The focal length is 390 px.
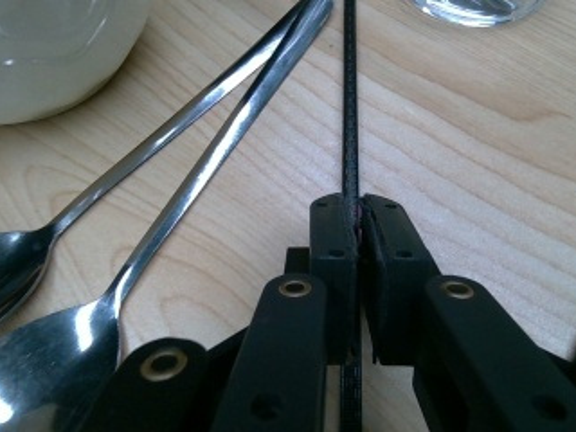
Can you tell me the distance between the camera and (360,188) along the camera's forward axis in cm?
11.9

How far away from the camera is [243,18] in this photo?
0.154m

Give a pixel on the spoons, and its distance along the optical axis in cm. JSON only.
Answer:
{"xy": [218, 146], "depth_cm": 13.0}

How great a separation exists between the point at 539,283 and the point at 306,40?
0.114 meters

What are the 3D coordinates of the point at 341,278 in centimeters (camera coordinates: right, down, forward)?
(1.1, 1.2, 7.6)

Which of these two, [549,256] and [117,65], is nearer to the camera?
[549,256]

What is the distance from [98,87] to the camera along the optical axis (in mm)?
137

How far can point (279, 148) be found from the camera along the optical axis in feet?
0.420

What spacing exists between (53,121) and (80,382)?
0.089 meters

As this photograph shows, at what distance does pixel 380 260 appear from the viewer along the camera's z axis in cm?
7.6

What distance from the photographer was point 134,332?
10.7 cm

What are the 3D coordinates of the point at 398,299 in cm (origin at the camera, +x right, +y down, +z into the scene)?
(2.1, 1.6, 7.4)

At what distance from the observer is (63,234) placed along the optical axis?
12.1 centimetres

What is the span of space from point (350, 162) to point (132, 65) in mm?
89

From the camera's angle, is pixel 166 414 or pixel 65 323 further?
pixel 65 323

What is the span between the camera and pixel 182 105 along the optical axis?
0.453 ft

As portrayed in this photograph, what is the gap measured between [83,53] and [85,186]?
0.039 m

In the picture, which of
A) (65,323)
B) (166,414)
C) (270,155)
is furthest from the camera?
(270,155)
